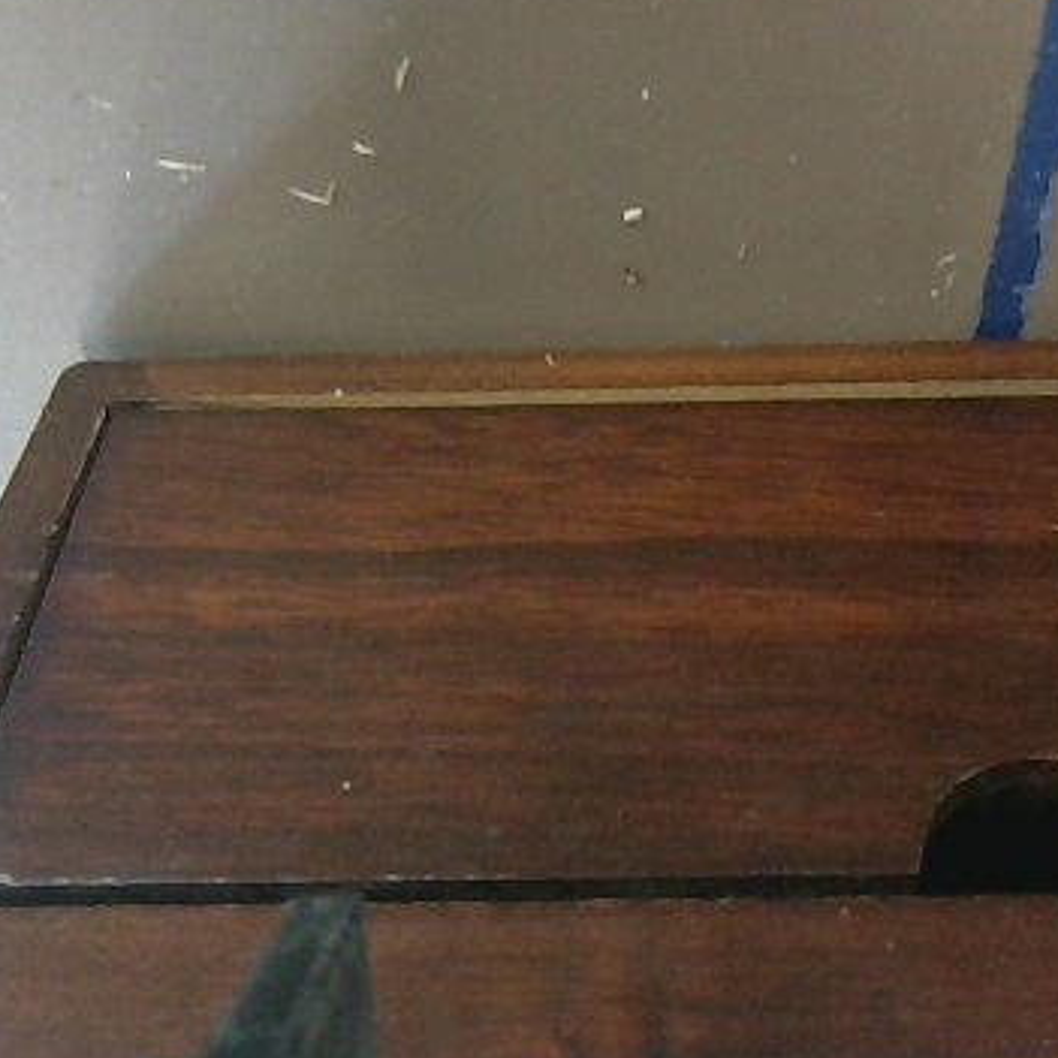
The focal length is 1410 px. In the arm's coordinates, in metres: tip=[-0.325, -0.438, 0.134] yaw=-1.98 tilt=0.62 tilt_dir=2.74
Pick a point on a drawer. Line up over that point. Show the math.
Drawer: at (577, 640)
Where the gripper would land: (756, 201)
Gap right in the image ~ -0.031 m
Gap up in the image ~ -0.034 m
Image right, in the arm's axes = (cos(yaw), sin(yaw)) = (cos(-1.98), sin(-1.98)) = (-0.398, -0.917)
Image up, in the arm's axes = (-sin(yaw), cos(yaw)) = (0.917, -0.398)
Move = gap right * image right + gap up * image up = -0.031 * (-0.398, -0.917) + (-0.034) * (0.917, -0.398) = (-0.019, 0.042) m
New position = tip + move = (-0.325, -0.438) + (-0.019, 0.042) = (-0.344, -0.396) m
Length of the move = sqrt((-0.019)**2 + 0.042**2) = 0.046 m
Lined up before the move (within 0.02 m)? 0.046 >= 0.02, so no
